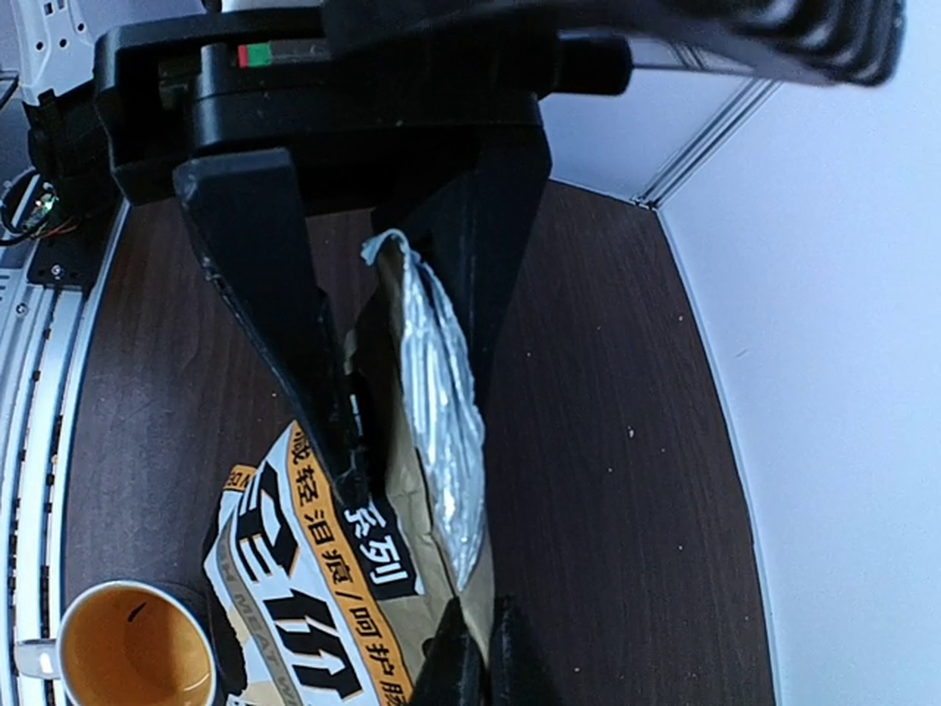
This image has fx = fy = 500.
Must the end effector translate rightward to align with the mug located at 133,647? no
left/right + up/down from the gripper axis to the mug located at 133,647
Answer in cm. left 23.9 cm, then down 19.9 cm
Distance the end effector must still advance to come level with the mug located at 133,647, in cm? about 7.8 cm
